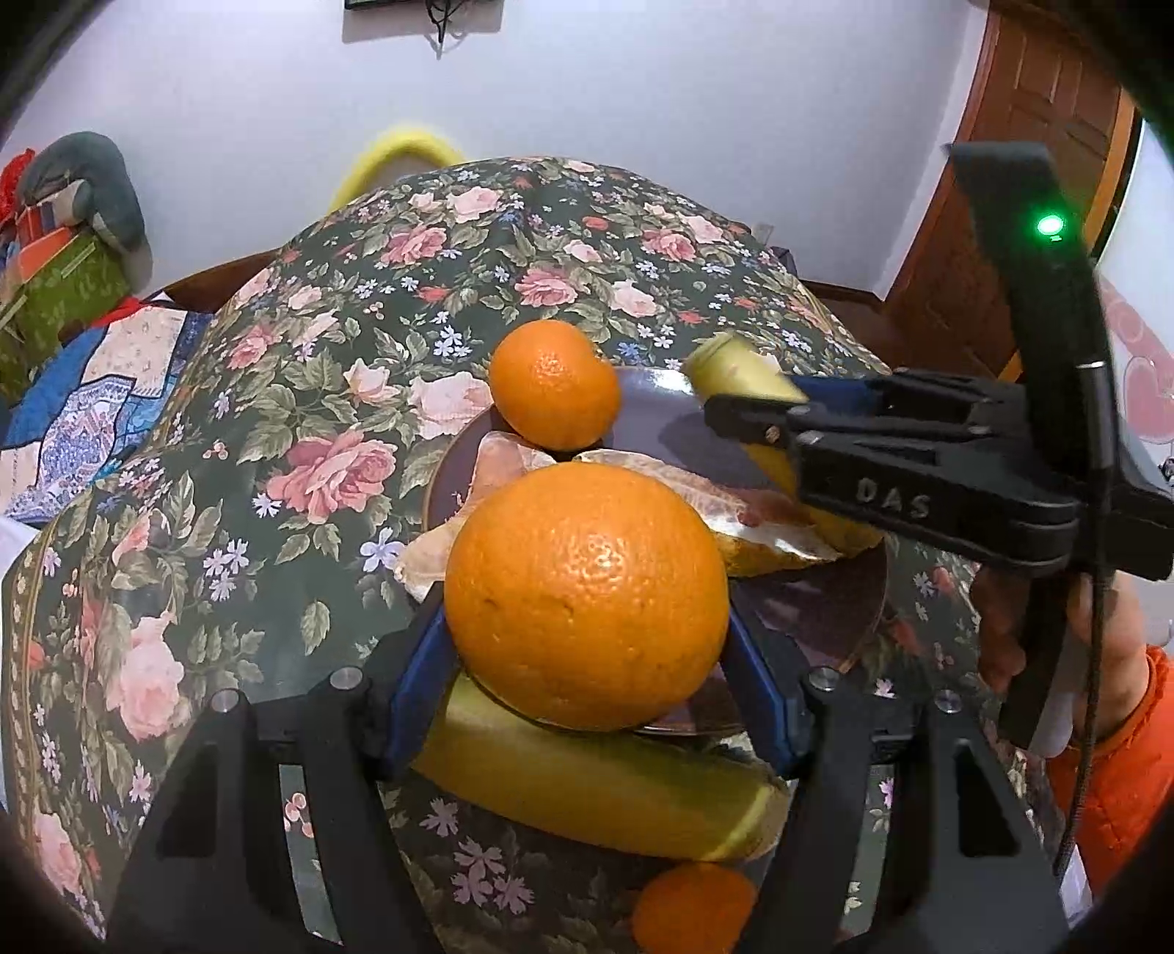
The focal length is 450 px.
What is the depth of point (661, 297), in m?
0.35
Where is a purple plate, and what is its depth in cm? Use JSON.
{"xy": [829, 607], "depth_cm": 14.9}
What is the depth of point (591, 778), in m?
0.10
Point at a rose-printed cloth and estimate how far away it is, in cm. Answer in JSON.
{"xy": [238, 551], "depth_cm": 13.8}
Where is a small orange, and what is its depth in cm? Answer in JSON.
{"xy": [556, 392], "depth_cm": 18.1}
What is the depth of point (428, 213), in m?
0.37
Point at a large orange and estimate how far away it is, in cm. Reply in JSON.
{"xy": [585, 581], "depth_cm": 7.8}
